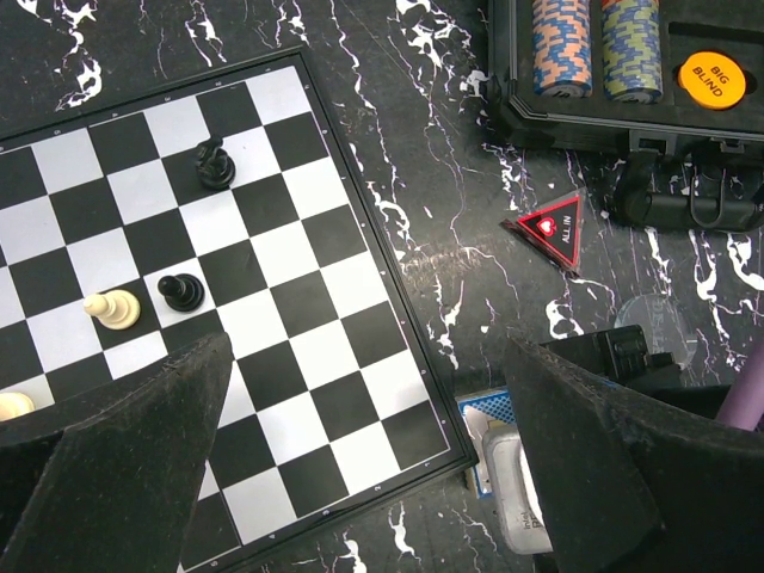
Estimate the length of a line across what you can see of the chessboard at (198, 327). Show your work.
Real size ~ 30.2 cm
Opposite edges: (107, 107), (286, 538)
Size in pixels = sqrt((286 - 107)**2 + (538 - 107)**2) = 467 px
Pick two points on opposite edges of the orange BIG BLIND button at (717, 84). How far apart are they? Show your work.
Real size ~ 4.9 cm
Opposite edges: (690, 57), (736, 103)
Size in pixels = sqrt((736 - 690)**2 + (103 - 57)**2) = 65 px
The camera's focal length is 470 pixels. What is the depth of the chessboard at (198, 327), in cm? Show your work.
Depth = focal length * real size / size in pixels = 470 * 30.2 / 467 = 30.4 cm
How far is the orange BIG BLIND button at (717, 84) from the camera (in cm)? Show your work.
Depth = focal length * real size / size in pixels = 470 * 4.9 / 65 = 35.4 cm
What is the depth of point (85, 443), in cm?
7.3
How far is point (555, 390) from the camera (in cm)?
11.0
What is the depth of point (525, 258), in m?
0.35
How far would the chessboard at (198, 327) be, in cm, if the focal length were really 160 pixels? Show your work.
Depth = focal length * real size / size in pixels = 160 * 30.2 / 467 = 10.3 cm
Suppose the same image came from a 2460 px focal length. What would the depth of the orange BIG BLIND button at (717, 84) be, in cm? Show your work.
Depth = focal length * real size / size in pixels = 2460 * 4.9 / 65 = 185.4 cm
